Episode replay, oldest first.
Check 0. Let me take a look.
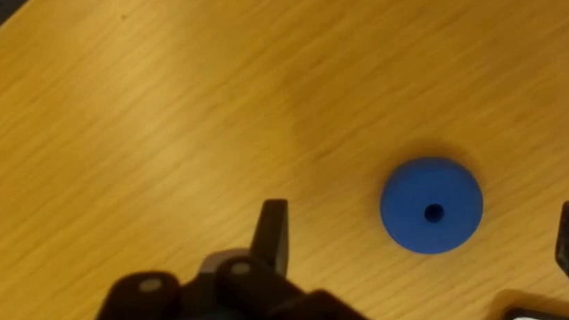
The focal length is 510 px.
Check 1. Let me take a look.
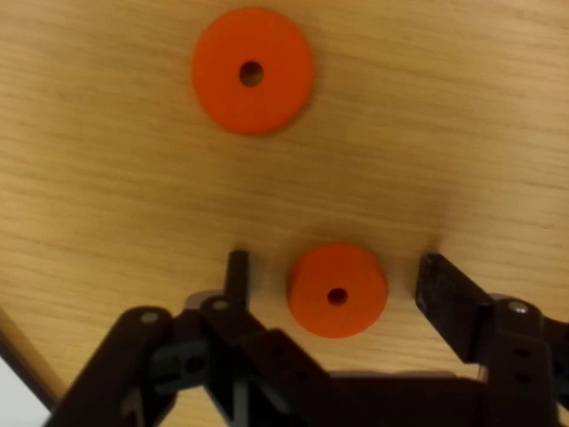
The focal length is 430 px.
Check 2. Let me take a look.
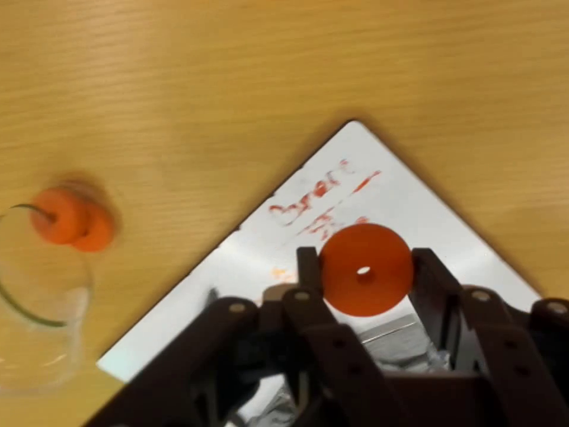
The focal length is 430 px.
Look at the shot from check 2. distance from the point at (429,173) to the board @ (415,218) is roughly 30mm
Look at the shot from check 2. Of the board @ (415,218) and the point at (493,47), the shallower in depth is the point at (493,47).
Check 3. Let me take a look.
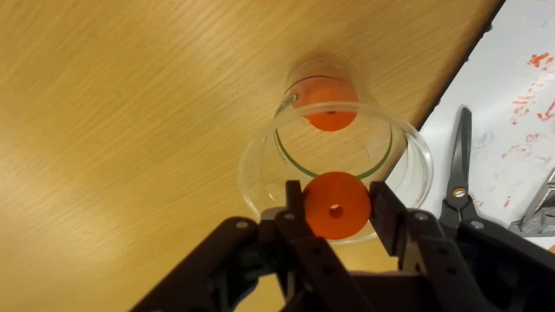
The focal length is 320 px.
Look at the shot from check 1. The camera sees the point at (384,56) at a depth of 142mm.
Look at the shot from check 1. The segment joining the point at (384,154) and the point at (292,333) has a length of 80mm.
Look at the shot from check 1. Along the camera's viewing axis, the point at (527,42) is 142mm out.
